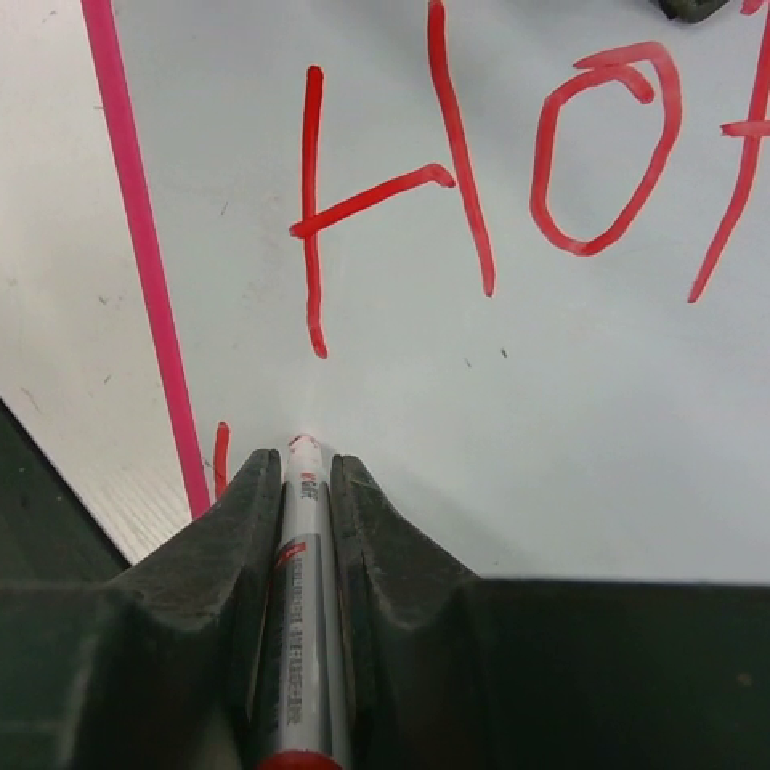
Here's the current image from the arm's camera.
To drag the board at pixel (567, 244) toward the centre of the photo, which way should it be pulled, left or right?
left
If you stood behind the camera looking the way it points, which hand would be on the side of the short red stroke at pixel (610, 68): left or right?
right
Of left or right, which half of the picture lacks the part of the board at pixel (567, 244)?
left
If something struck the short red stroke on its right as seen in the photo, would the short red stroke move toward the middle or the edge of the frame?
the middle
